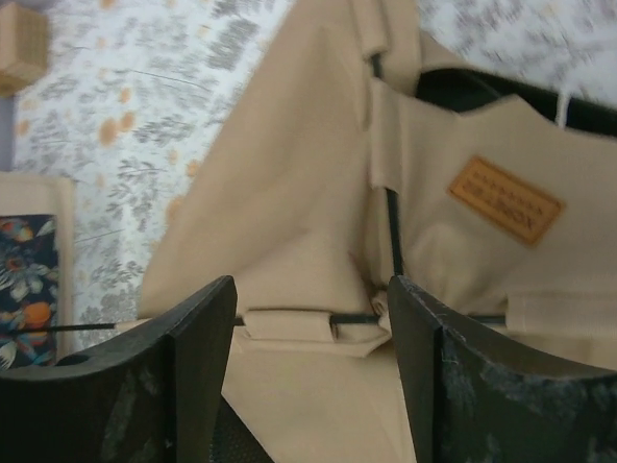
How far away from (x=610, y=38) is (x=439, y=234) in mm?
193

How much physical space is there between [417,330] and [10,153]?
31.68 inches

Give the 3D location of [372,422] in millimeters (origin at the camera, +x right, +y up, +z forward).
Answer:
(49, -146, 308)

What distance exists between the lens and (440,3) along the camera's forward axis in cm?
34.5

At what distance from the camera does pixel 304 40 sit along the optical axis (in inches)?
10.99

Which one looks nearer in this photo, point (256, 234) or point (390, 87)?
point (390, 87)

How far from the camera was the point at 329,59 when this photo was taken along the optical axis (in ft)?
0.908

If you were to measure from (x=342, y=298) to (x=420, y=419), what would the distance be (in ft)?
0.483

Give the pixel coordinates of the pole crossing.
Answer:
(388, 315)

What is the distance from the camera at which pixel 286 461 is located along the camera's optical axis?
326 mm

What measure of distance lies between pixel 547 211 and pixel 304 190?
6.68 inches

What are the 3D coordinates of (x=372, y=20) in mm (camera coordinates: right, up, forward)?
(42, 137, 265)

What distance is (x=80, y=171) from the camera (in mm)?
577

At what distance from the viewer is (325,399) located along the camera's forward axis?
12.87 inches

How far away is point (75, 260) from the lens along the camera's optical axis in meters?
0.563

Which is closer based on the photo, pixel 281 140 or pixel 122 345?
pixel 122 345

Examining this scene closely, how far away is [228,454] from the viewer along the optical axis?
34.1 centimetres

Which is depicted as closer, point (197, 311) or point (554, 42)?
point (197, 311)
